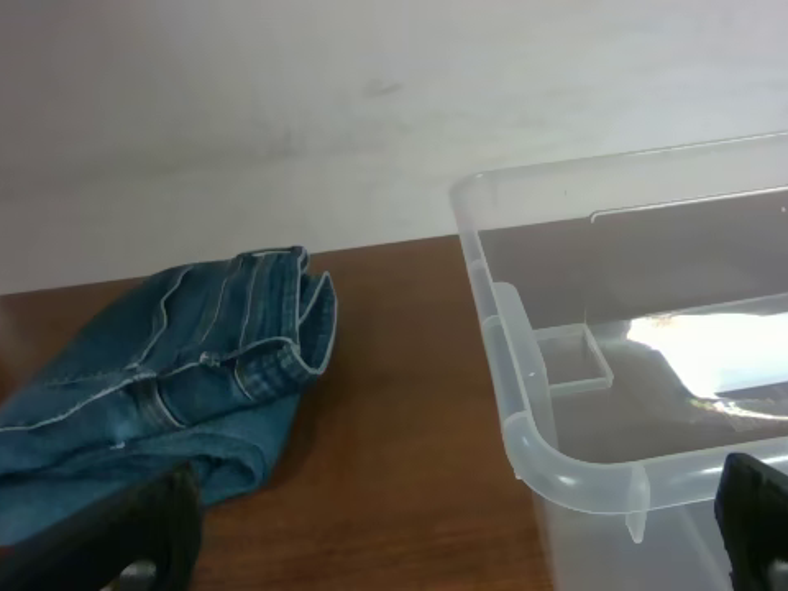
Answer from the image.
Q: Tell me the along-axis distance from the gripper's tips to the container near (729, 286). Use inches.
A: Close to 12.2 inches.
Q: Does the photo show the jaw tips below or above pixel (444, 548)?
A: In the photo, the jaw tips are above pixel (444, 548).
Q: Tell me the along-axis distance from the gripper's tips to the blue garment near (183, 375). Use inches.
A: Close to 7.7 inches.
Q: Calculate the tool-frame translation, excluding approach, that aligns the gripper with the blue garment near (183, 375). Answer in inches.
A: To center the blue garment near (183, 375) on the tool axis, the gripper moves 6.6 inches left and 4.4 inches down.
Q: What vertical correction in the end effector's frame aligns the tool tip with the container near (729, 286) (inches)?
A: For the arm to point straight at the container near (729, 286), its up/down shift in gripper coordinates is 4.2 inches down.
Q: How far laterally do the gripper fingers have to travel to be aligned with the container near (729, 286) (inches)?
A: 8.3 inches right to line up with the container near (729, 286).
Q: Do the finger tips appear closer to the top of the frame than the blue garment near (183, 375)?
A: No.
